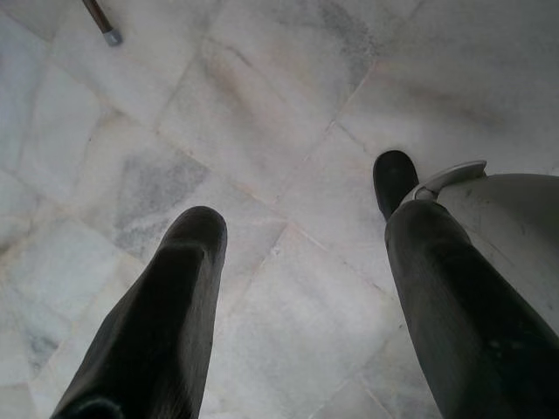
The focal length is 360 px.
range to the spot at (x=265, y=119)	0.606 metres
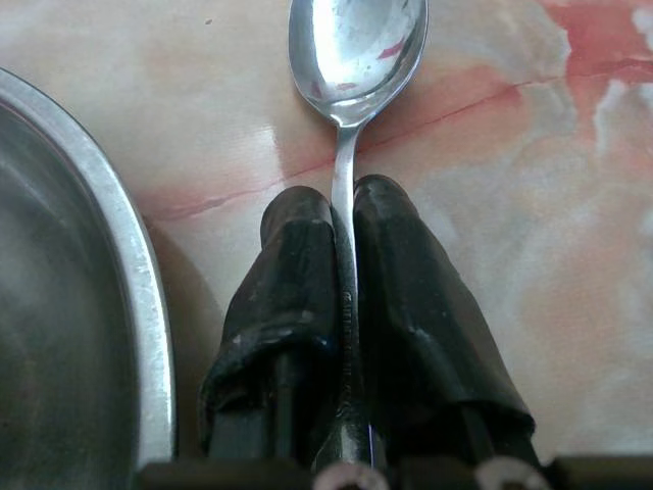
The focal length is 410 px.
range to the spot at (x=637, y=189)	0.118 metres
